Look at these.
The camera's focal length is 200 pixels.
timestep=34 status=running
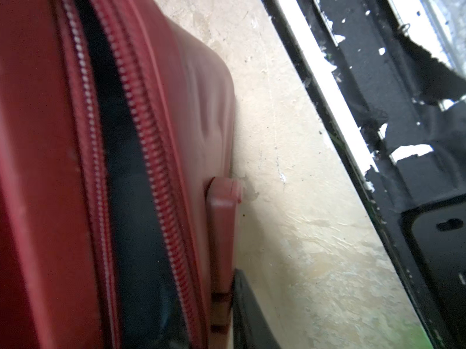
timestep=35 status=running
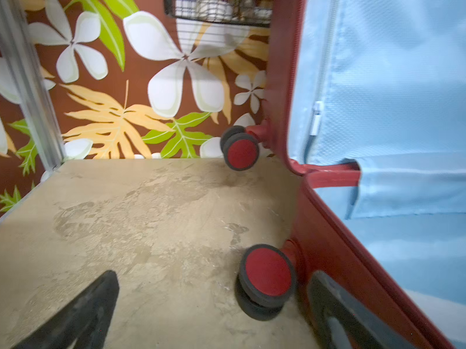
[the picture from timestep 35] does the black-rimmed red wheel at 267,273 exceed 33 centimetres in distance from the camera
no
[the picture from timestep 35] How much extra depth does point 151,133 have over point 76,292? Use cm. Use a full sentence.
Measured from the camera, point 151,133 sits behind point 76,292 by 29.4 centimetres.
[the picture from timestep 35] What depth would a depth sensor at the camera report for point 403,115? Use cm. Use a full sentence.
Along the camera's viewing axis, point 403,115 is 26.5 centimetres out.
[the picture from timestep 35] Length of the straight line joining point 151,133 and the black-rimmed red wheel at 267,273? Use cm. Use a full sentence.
The black-rimmed red wheel at 267,273 lies at a distance from point 151,133 of about 42.8 centimetres.
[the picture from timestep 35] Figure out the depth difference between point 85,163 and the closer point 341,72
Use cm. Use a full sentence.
Subtracting the depth of point 341,72 from that of point 85,163 gives 19.1 centimetres.
